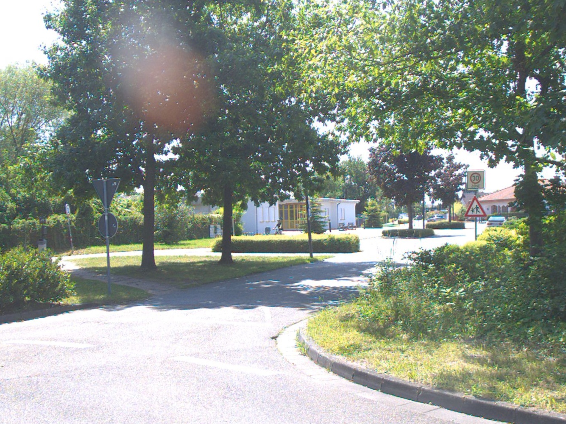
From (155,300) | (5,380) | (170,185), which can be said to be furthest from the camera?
(170,185)

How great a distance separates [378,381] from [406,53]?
20.4 feet

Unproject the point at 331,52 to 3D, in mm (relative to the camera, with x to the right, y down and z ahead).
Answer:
(729, -2276, 10287)

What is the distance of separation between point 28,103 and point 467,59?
35435mm

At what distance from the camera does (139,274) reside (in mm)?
21865

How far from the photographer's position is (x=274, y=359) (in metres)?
8.30

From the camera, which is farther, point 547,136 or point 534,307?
point 547,136

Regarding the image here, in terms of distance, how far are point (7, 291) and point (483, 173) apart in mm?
16957

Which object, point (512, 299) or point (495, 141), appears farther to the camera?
point (495, 141)

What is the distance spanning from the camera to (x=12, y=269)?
42.2 feet

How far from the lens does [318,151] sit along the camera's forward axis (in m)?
26.4

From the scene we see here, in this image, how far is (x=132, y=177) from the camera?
21.4 metres

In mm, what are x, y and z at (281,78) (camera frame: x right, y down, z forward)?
(-48, -3416, 18500)

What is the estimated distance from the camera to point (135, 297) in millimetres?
16074

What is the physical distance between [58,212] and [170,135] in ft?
62.4

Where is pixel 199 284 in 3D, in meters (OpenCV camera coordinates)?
(-2.34, 1.91, 18.98)

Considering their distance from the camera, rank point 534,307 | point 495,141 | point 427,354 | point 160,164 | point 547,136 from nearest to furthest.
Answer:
point 427,354, point 534,307, point 547,136, point 495,141, point 160,164

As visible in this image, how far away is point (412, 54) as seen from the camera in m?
11.3

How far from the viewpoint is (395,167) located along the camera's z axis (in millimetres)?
52255

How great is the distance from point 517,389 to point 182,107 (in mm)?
15779

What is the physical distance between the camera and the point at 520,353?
758 cm

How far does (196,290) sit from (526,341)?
1081 centimetres

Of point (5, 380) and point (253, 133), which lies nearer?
point (5, 380)
